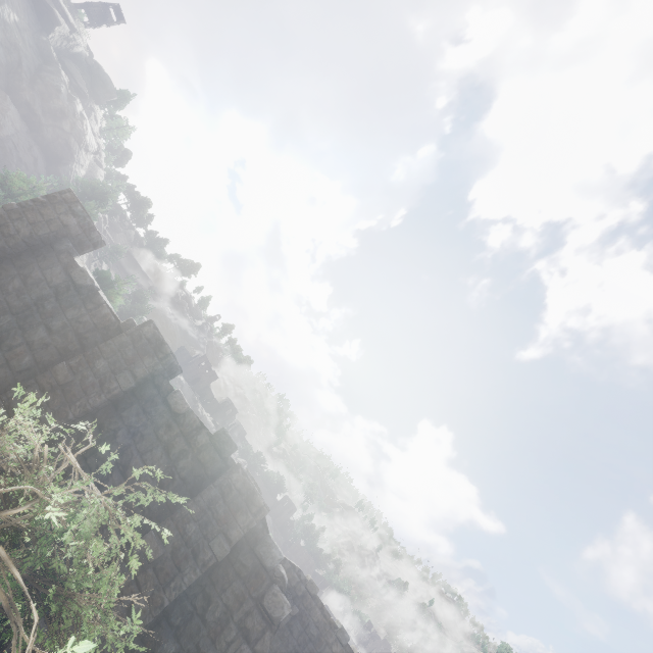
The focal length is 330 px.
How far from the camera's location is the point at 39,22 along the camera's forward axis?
159 feet

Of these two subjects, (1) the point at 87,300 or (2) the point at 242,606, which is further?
(1) the point at 87,300

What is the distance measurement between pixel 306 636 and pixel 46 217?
18.6 meters

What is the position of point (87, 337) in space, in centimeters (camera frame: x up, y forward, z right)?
(-27, 827, -606)

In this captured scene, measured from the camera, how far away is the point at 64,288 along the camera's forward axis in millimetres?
8672

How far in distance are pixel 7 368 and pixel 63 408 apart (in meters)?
1.87

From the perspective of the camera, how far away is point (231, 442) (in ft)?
26.3

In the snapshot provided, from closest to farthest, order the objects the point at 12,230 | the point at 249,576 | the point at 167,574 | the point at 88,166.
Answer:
the point at 167,574, the point at 249,576, the point at 12,230, the point at 88,166

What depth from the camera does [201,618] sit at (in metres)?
6.61

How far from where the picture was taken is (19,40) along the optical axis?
43.7 meters

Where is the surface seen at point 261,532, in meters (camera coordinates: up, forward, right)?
(-4.70, 7.46, -1.48)

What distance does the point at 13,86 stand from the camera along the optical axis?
143ft

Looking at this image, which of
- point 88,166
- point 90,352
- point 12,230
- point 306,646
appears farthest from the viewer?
point 88,166

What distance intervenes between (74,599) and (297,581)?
16572 millimetres

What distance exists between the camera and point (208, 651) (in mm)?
6441

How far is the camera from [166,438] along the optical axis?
776 centimetres

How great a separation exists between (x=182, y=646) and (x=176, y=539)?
1.92m

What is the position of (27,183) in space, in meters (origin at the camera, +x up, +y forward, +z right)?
(11.11, 25.30, -23.20)

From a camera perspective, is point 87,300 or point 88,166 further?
point 88,166

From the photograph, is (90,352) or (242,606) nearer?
(242,606)

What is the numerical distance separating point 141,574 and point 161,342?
15.9 feet

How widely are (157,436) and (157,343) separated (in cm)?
224

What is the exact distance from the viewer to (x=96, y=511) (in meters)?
2.11
